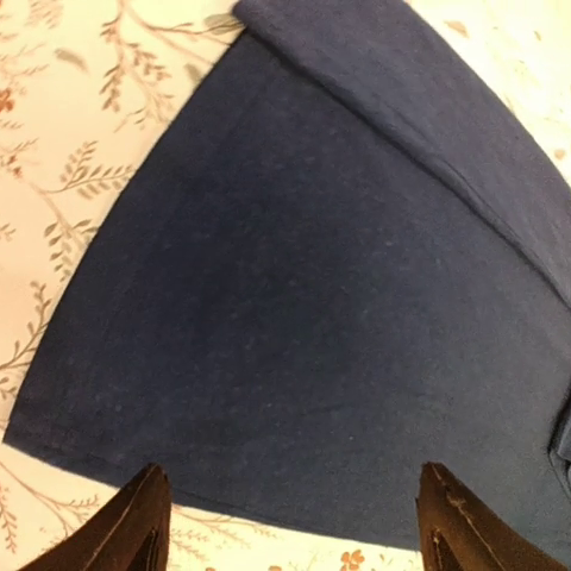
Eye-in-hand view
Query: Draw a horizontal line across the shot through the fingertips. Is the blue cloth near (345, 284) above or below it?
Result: The blue cloth near (345, 284) appears above the fingertips in the shot.
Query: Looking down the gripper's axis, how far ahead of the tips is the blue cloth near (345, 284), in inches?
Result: 4.8 in or so.
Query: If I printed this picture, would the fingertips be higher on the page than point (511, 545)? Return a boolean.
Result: True.
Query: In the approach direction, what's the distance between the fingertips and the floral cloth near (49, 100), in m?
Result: It's 0.110 m.
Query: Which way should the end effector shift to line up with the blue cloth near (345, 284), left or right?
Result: Right for the blue cloth near (345, 284).
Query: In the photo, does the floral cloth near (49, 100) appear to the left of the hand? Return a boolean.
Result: true
